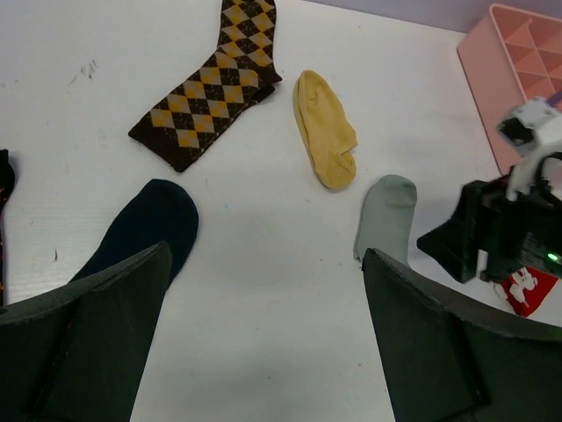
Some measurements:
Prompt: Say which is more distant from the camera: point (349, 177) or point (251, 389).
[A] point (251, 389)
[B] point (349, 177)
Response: [B]

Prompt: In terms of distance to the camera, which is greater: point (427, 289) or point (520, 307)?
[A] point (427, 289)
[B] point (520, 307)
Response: [B]

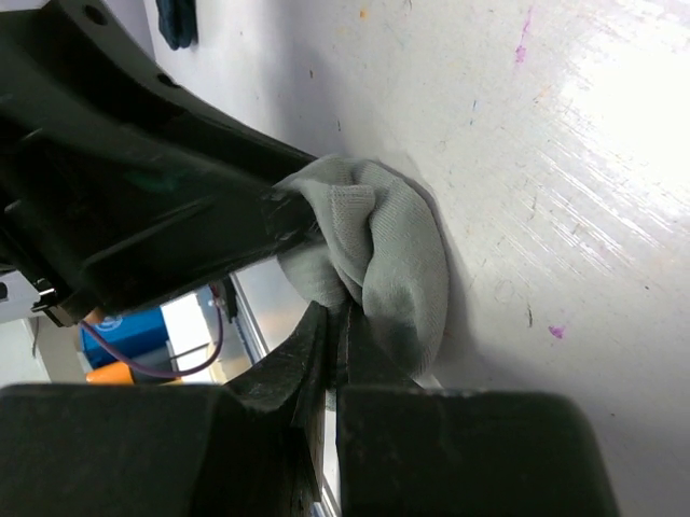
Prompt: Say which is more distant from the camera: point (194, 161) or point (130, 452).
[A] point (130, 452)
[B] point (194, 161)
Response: [B]

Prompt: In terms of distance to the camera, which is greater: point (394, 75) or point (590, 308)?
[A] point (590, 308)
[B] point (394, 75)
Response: [B]

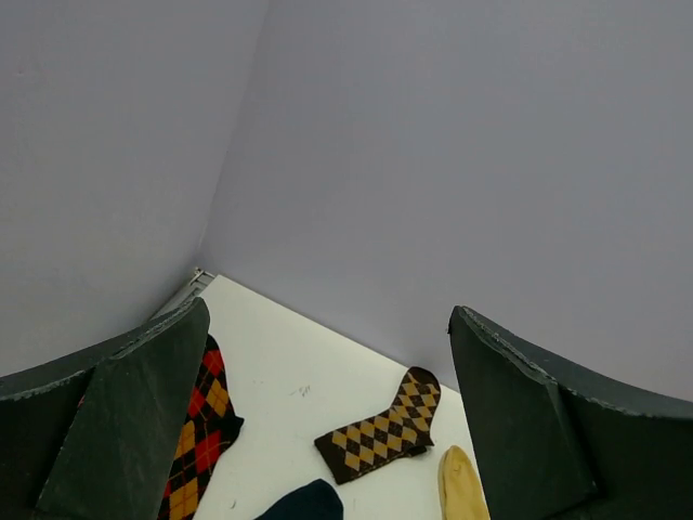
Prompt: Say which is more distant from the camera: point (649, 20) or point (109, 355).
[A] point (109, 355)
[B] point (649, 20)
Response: [B]

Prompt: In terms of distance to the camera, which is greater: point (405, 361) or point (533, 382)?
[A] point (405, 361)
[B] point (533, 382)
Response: [A]

